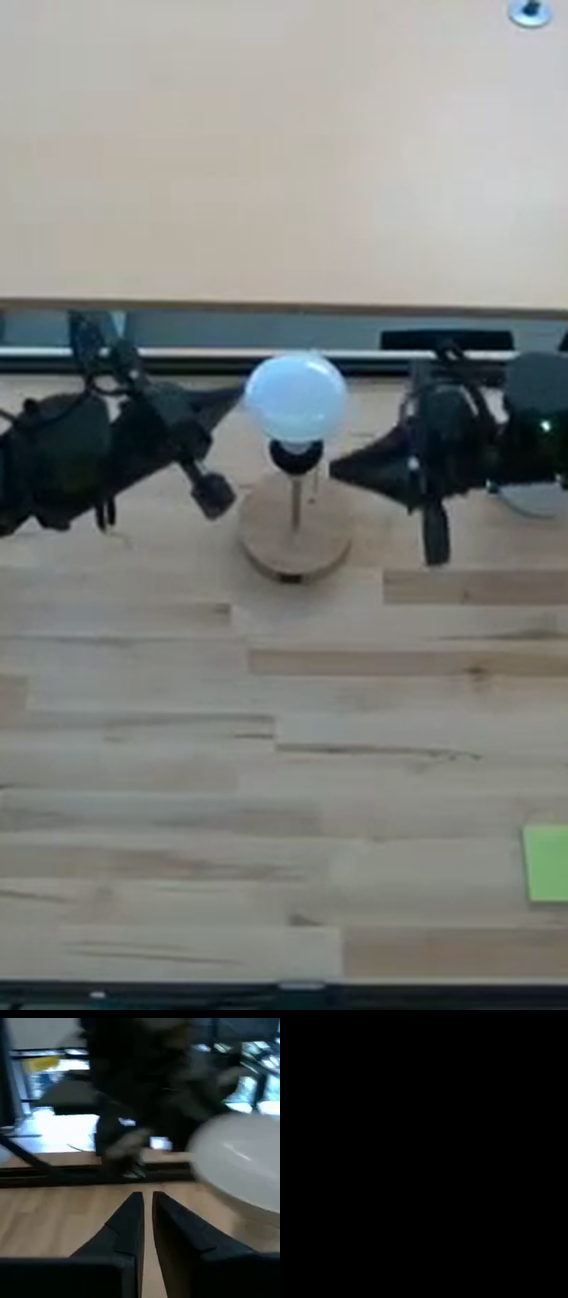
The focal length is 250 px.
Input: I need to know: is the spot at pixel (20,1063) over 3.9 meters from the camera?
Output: no
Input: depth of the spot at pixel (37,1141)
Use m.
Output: Somewhere near 2.562 meters.
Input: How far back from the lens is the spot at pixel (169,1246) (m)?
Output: The spot at pixel (169,1246) sits about 0.079 meters away.
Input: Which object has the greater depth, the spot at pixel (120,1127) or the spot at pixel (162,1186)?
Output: The spot at pixel (162,1186), it's more distant.
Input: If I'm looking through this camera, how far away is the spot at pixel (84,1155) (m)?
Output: Around 0.753 meters.
